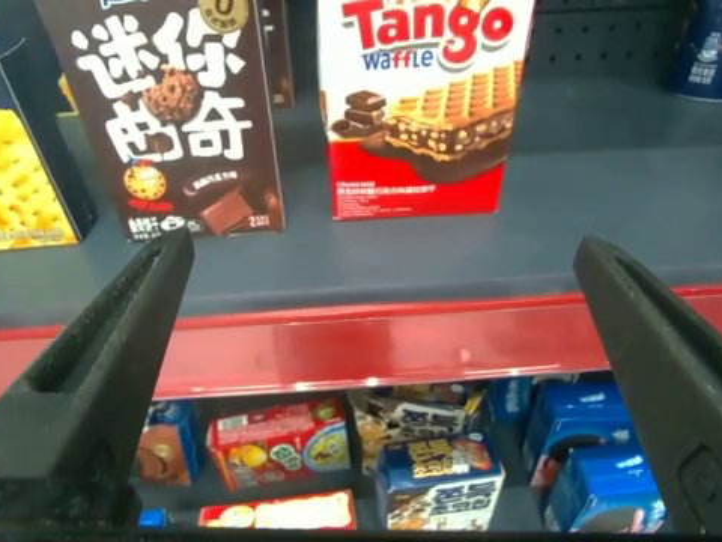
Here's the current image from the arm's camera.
[request] Give the pixel coordinates of a wafer box.
[reply] (427, 98)
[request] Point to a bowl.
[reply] I don't see the bowl anywhere in the frame.
[request] closest to cam between the surface at (2, 487) and the brown box at (170, 113)?
[reply] The surface at (2, 487) is nearer.
[request] Quick one: depth of the surface at (518, 202) in centimetres?
[reply] 30.8 cm or so.
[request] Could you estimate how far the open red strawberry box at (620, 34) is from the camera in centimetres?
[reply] This photo doesn't show any open red strawberry box.
